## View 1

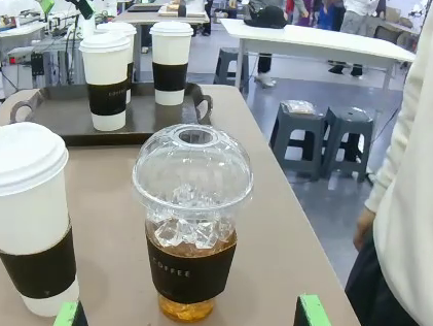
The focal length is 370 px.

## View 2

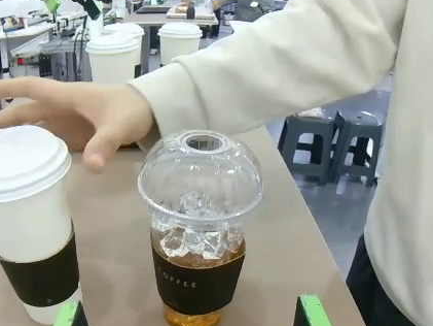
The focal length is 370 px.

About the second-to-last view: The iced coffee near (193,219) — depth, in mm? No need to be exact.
It's 257 mm away.
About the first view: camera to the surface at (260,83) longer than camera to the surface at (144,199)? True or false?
true
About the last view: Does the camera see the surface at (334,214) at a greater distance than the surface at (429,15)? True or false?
true
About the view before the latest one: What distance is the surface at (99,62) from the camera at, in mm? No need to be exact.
589 mm.
